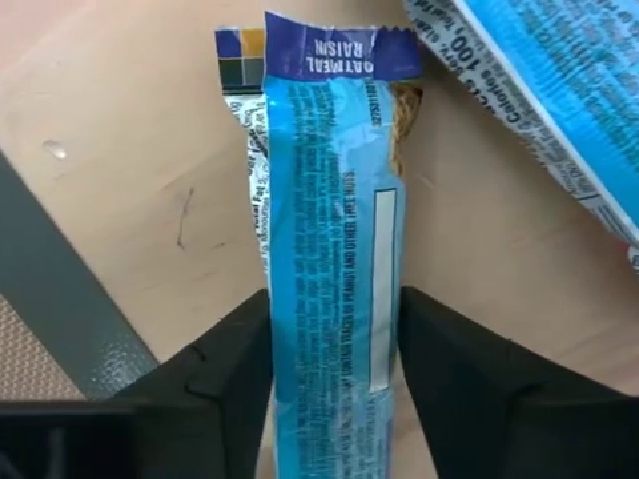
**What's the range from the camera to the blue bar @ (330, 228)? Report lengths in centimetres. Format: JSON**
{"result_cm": 8.2}

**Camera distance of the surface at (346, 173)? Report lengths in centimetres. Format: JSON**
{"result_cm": 8.0}

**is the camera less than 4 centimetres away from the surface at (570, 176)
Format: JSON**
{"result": false}

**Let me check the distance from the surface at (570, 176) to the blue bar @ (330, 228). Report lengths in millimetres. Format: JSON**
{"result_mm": 46}

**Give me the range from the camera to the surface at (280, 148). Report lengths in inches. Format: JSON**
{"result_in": 3.1}

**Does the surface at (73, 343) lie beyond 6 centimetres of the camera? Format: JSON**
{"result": true}

